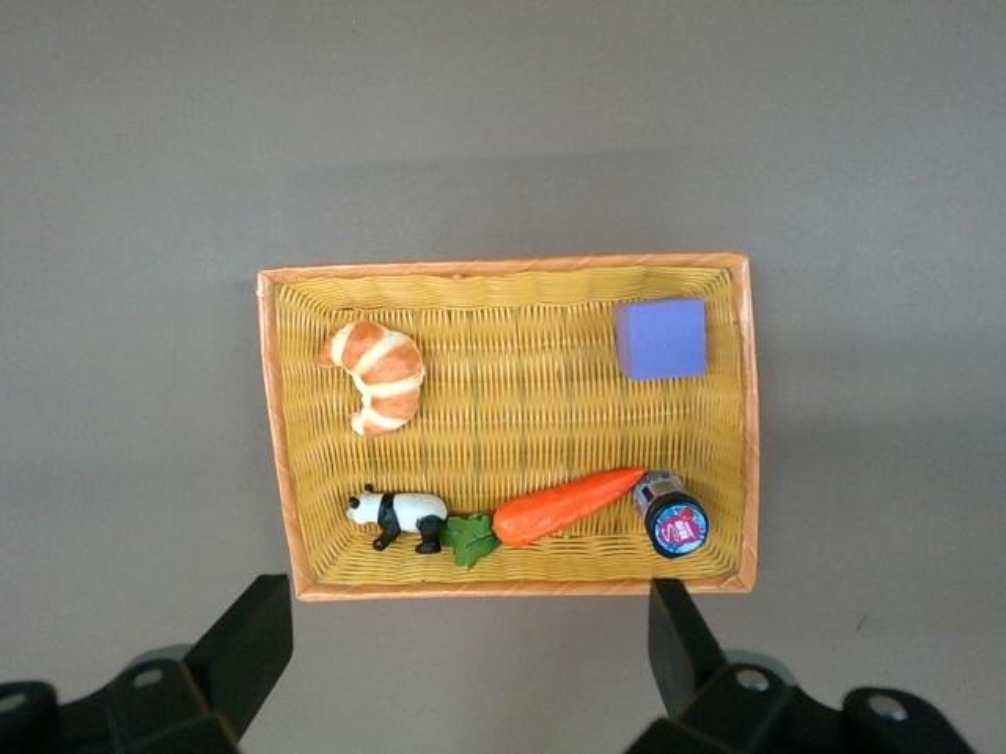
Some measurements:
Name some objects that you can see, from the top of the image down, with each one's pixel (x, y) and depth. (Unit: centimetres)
1. blue block: [660, 338], 48.4 cm
2. toy croissant: [385, 366], 50.6 cm
3. yellow wicker basket: [525, 390], 55.6 cm
4. toy panda: [425, 514], 54.1 cm
5. orange toy carrot: [522, 520], 53.6 cm

